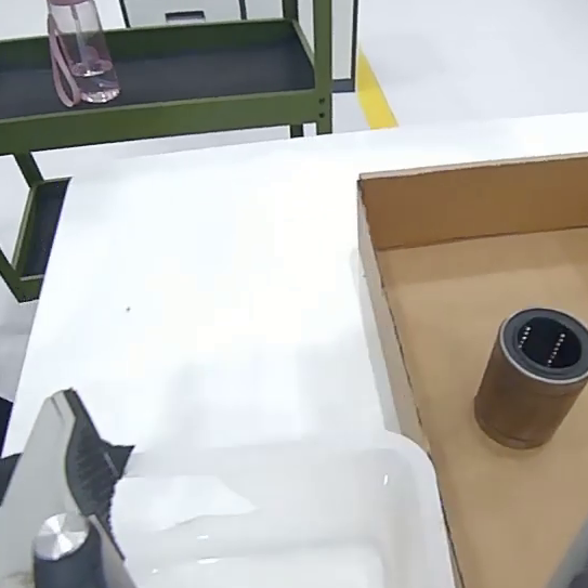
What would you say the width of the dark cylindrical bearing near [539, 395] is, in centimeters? About 4.7 cm
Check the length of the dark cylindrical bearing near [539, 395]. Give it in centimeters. About 8.1 cm
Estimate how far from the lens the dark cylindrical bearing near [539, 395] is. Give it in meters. About 0.256 m
